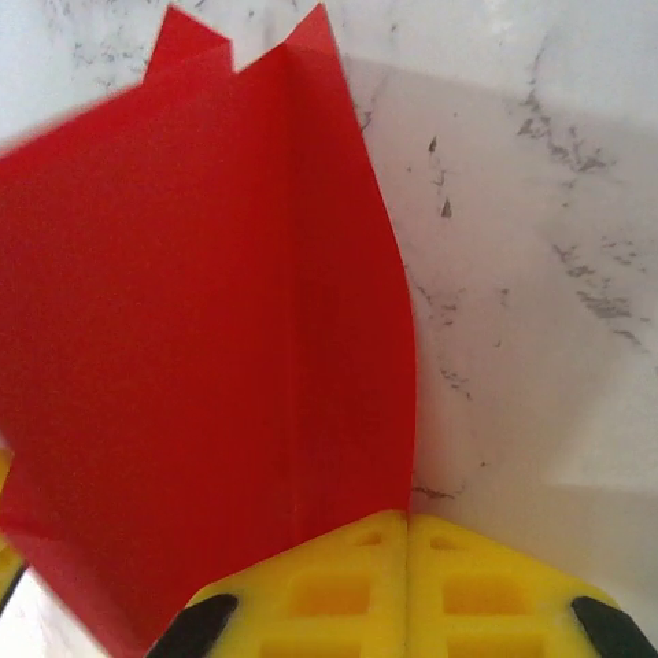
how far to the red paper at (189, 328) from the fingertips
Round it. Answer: 5cm.
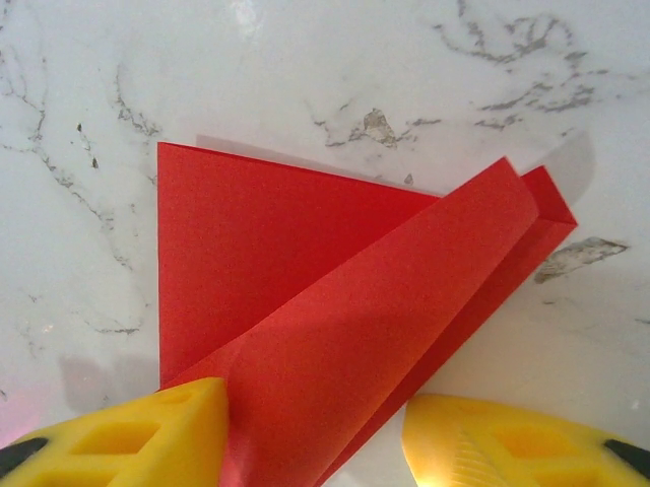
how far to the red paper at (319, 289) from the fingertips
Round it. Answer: 3cm.
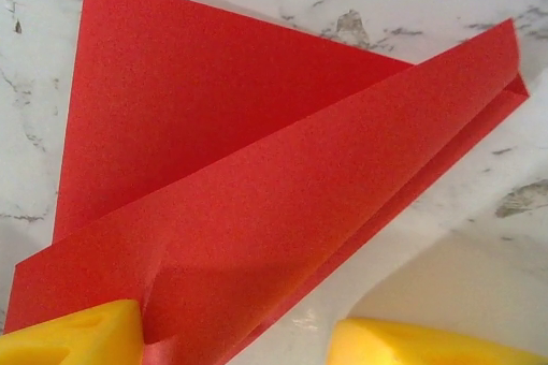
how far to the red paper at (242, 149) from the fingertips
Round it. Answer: 4cm.
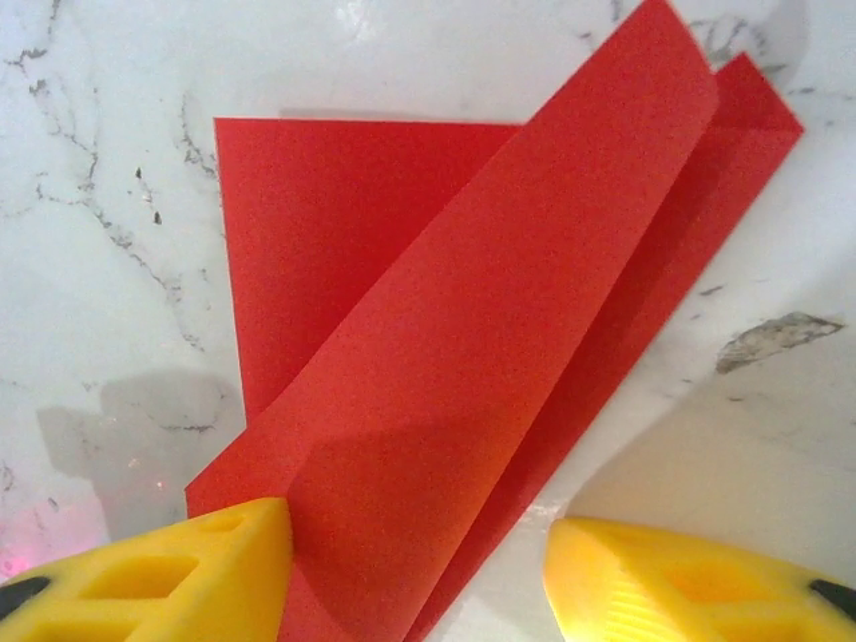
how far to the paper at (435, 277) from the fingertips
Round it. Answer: 5cm.
